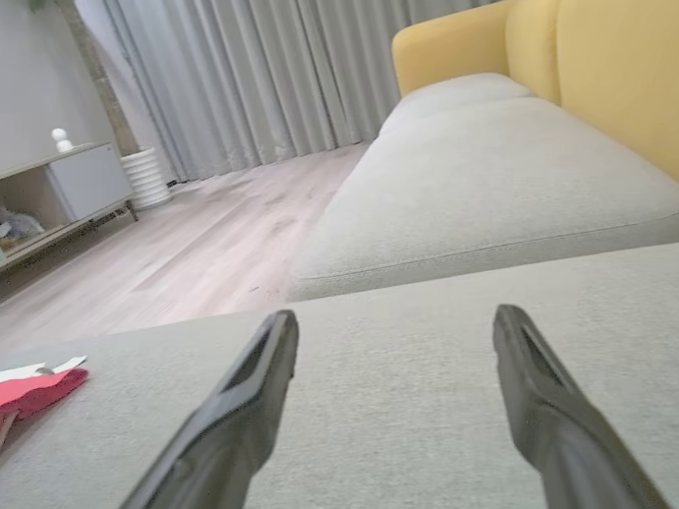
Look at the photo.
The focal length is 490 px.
- Between the point at (311, 37) and the point at (192, 487), what's closest to the camera?
- The point at (192, 487).
- Compare the point at (404, 389) with the point at (318, 101): which one is closer to the camera?
- The point at (404, 389).
- The point at (596, 6) is how far from the camera?
- About 96.1 cm.
- What's the camera's distance to the point at (256, 108)?
- About 374.7 cm.
- From where this photo was taken, how far away is the point at (381, 379)?
- About 30.1 cm.
- Distance of the point at (192, 487) relative to the point at (318, 101)?
- About 375.7 cm.
